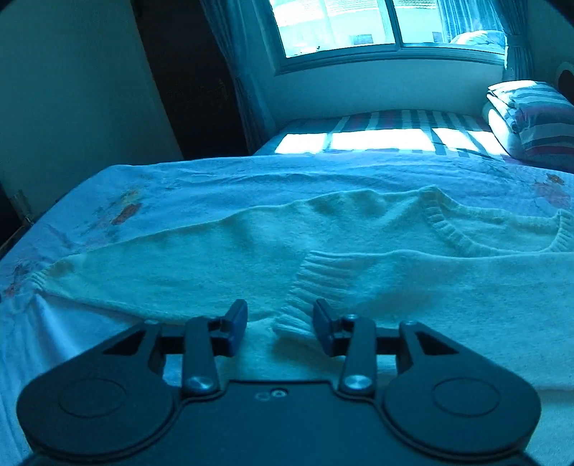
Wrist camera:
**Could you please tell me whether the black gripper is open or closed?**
The gripper is open, with its two sides apart.

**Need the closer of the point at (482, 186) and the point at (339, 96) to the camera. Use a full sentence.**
Depth-wise, of the point at (482, 186) and the point at (339, 96), the nearer is the point at (482, 186).

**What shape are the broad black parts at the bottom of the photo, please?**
Rounded, like discs

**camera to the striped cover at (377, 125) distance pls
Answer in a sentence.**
The camera's distance to the striped cover at (377, 125) comes out to 129.4 cm.

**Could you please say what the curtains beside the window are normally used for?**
Blocking light and giving privacy

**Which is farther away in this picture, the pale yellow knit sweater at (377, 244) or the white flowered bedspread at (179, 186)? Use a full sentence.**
As for the pale yellow knit sweater at (377, 244) and the white flowered bedspread at (179, 186), the farther away is the white flowered bedspread.

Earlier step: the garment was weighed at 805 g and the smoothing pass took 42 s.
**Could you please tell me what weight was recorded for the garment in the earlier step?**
The garment's recorded weight was 805 g.

